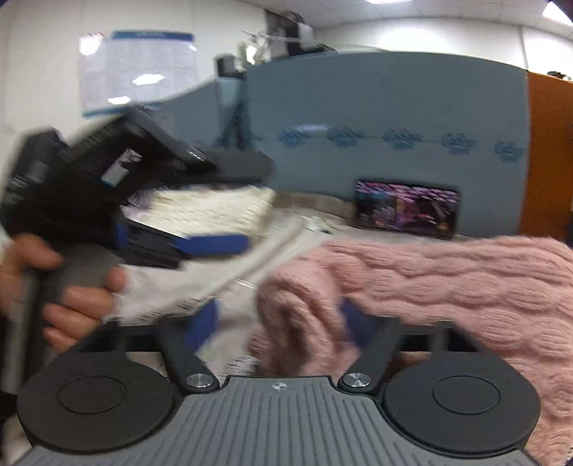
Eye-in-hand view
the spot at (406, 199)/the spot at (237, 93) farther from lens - The spot at (237, 93)
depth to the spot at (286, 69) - 0.349 m
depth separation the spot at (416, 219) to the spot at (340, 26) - 2.654 m
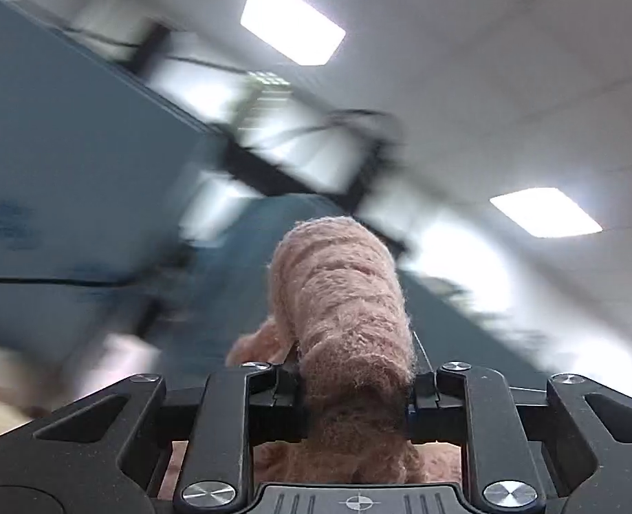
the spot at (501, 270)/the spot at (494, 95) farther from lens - The spot at (501, 270)
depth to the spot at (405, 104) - 3.285 m
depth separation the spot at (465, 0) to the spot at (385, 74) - 0.957 m
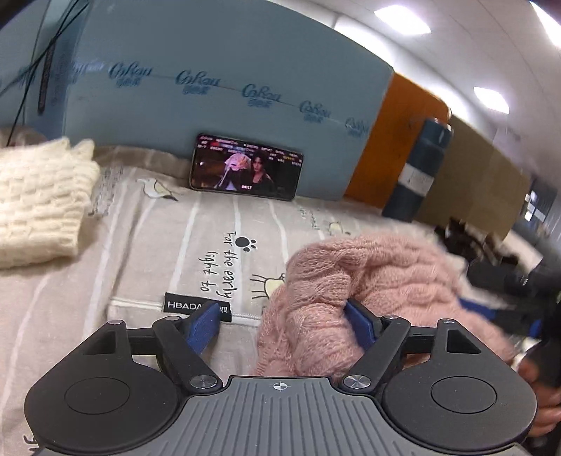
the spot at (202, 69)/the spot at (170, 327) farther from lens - The spot at (202, 69)
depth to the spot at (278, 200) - 0.366 m
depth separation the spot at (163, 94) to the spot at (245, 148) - 0.072 m
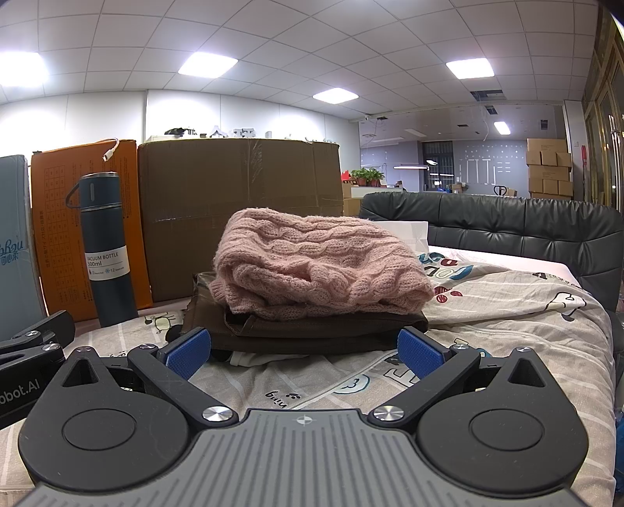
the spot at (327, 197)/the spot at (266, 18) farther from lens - The spot at (266, 18)
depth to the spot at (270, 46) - 2.427 m
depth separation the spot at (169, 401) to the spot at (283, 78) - 3.249 m
